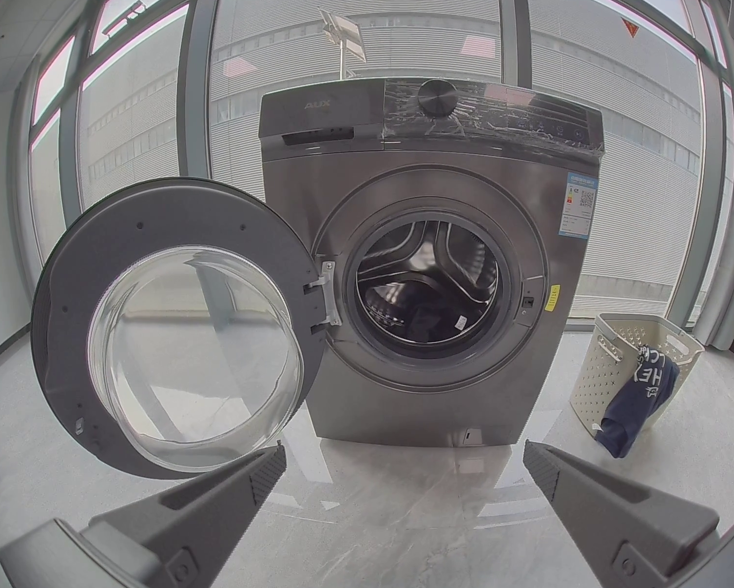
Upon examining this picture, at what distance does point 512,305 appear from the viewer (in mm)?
435

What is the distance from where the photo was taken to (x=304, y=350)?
44.5 cm

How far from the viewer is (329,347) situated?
21.08 inches

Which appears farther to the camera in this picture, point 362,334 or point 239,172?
point 239,172

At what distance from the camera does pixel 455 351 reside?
0.513m

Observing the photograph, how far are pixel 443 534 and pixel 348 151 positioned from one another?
787mm

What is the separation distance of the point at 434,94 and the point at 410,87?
0.040 m

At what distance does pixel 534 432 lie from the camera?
618mm

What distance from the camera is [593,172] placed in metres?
0.311

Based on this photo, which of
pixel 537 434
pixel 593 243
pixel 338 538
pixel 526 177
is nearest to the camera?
pixel 526 177

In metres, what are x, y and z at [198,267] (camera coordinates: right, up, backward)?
(-0.210, 0.036, -0.289)

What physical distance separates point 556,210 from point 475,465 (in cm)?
65.3

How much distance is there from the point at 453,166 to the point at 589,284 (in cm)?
138.7

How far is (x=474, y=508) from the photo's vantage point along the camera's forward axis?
444 mm

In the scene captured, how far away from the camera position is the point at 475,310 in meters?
0.568

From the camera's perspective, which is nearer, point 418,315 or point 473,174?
point 473,174

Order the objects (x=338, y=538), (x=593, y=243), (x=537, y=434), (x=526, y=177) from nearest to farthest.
(x=526, y=177) < (x=338, y=538) < (x=537, y=434) < (x=593, y=243)

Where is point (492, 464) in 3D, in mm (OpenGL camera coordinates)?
(338, -470, -549)

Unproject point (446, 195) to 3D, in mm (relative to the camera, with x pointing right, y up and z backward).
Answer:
(126, 164, -391)

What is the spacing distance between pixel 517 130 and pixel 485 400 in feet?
1.823

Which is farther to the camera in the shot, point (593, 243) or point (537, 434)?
point (593, 243)

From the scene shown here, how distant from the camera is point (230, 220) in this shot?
1.022 ft

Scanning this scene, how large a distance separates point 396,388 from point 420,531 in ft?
1.141
